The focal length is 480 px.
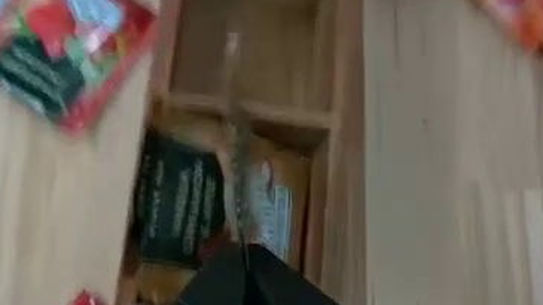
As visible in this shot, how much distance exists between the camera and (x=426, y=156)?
24.7cm

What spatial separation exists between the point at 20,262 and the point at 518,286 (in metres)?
0.228

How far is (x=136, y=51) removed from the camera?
231 mm

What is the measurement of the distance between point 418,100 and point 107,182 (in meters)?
0.158

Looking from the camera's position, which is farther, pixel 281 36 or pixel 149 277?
pixel 281 36

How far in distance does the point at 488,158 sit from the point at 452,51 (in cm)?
5.8

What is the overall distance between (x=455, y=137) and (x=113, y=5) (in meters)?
0.180

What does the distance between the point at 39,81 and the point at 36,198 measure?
0.054 m

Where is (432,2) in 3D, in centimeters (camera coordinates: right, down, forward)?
(8.3, -7.9, 27.3)

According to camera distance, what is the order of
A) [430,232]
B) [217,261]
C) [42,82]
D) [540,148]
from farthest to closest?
[540,148]
[430,232]
[42,82]
[217,261]

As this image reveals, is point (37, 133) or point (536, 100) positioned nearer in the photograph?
point (37, 133)

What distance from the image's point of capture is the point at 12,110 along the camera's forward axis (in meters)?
0.215

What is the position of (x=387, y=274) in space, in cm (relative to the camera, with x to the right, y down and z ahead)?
(5.2, 5.6, 22.7)

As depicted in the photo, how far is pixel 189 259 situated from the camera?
0.154m

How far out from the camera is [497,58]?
0.270 m

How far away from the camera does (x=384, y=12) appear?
266 millimetres

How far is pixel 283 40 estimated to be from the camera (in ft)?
0.793

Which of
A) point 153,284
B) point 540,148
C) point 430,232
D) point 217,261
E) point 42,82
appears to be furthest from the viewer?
point 540,148

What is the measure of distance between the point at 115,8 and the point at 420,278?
0.634 feet

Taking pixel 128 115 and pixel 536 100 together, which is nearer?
pixel 128 115

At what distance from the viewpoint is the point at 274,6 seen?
243mm

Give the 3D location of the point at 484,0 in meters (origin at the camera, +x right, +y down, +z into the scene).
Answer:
(0.109, -0.079, 0.274)

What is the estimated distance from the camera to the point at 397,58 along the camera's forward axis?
260 mm
